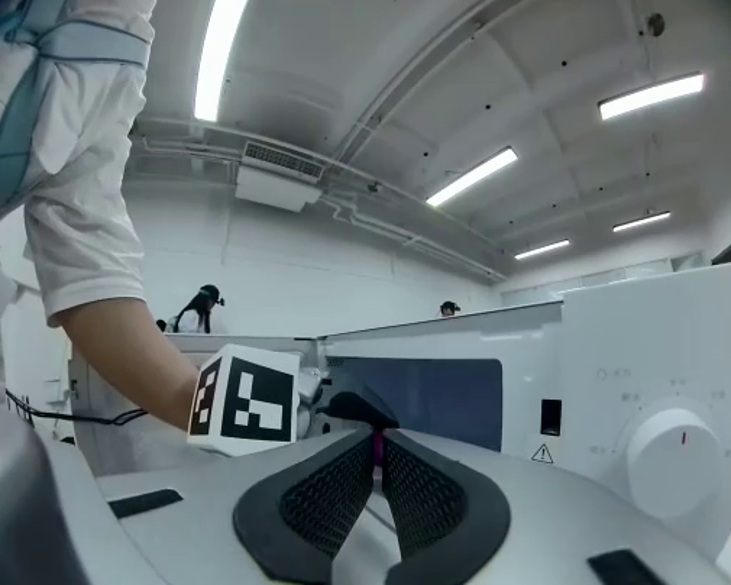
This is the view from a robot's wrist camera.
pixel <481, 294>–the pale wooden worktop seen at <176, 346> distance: No pale wooden worktop in this image
pixel of the warning triangle: <543, 453>
nearest to cam (pixel <497, 259>|pixel <407, 306>): Pixel <407, 306>
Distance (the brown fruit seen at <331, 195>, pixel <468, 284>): Not found
